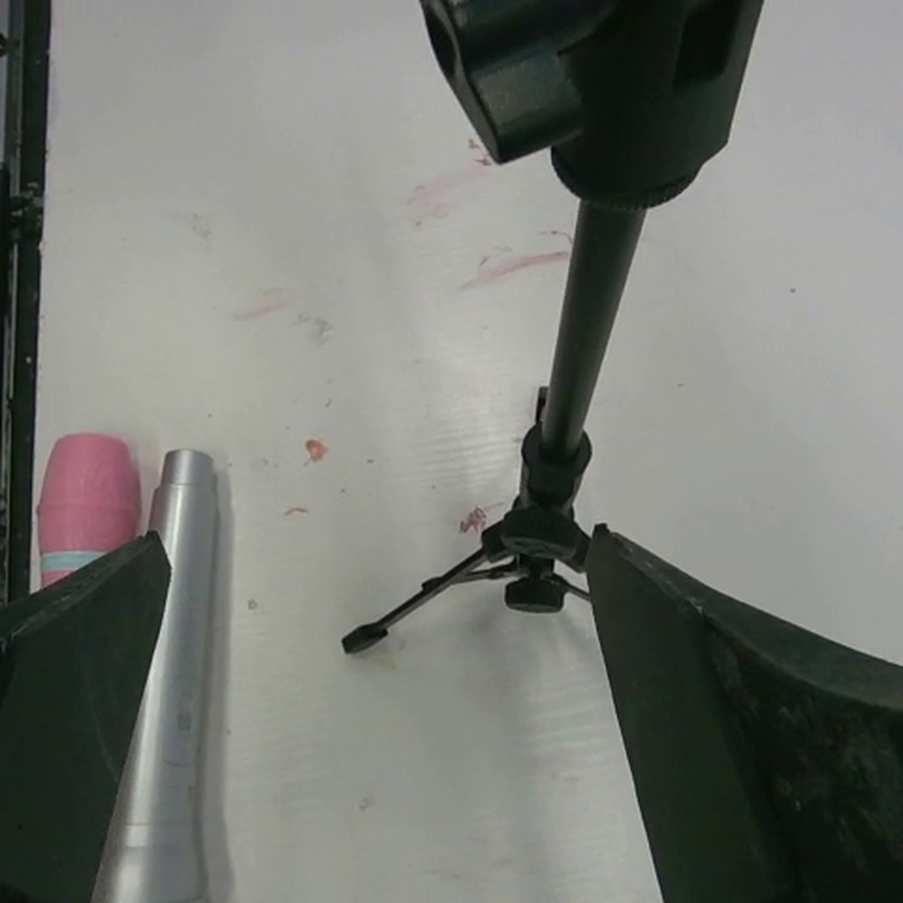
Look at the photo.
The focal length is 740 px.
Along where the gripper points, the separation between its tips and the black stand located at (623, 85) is 7 millimetres.
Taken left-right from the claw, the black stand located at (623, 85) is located 31 millimetres right.
